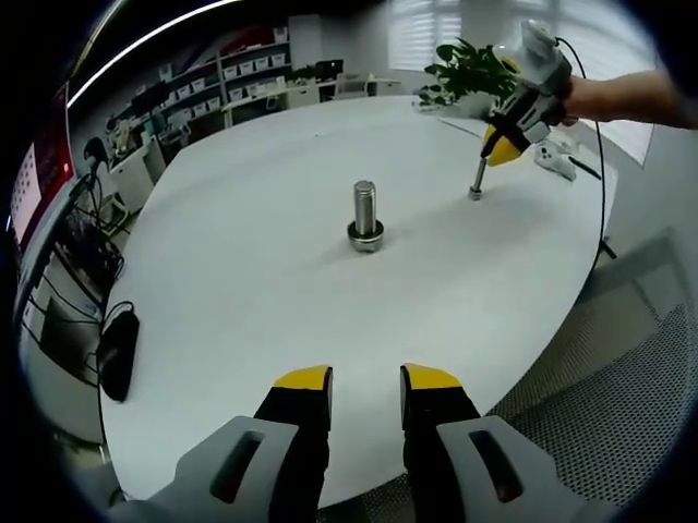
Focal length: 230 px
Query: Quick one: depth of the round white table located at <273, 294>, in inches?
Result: 8.0 in.
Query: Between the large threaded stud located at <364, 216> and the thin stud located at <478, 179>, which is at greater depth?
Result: The thin stud.
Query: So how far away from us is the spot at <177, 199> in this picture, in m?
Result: 0.355 m.
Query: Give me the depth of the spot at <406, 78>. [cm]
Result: 281.6 cm.
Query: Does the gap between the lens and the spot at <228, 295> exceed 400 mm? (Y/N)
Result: N.
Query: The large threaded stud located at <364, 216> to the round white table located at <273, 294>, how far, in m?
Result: 0.112 m.
